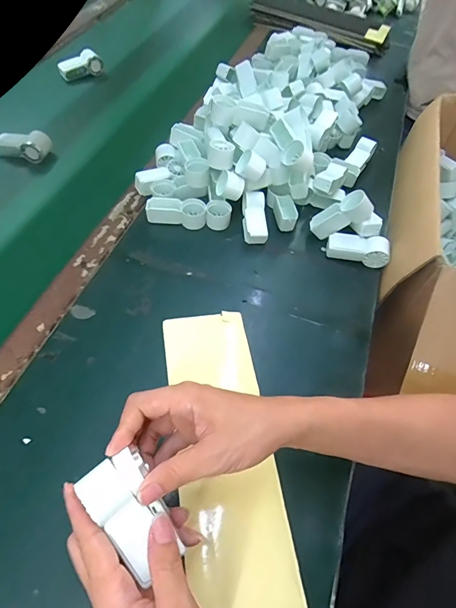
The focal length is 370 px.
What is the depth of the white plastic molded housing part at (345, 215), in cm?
56.6
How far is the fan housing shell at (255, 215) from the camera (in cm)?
58.3
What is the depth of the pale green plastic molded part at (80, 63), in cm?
83.6
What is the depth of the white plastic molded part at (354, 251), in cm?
56.7
